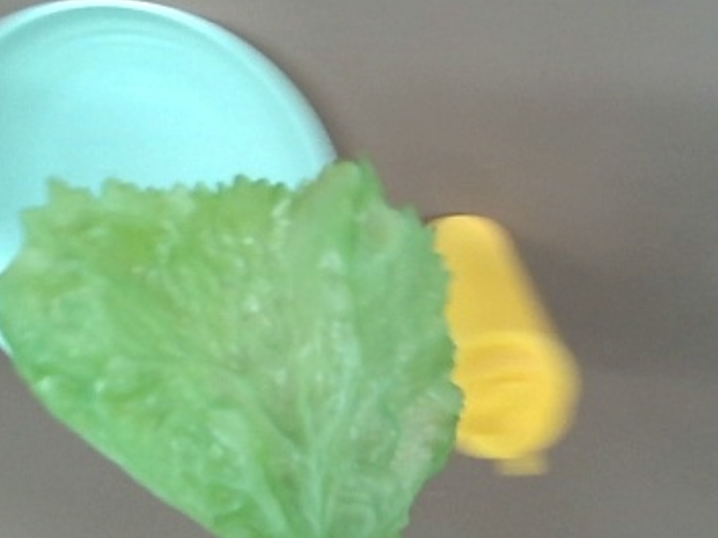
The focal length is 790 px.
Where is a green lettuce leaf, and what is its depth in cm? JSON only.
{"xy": [244, 340], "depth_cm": 13.0}
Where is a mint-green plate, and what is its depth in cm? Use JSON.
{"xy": [84, 93], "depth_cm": 36.8}
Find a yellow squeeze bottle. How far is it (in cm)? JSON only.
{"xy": [516, 375], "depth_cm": 26.5}
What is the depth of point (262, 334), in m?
0.13
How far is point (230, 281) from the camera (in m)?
0.14
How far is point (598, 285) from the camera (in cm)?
40.9
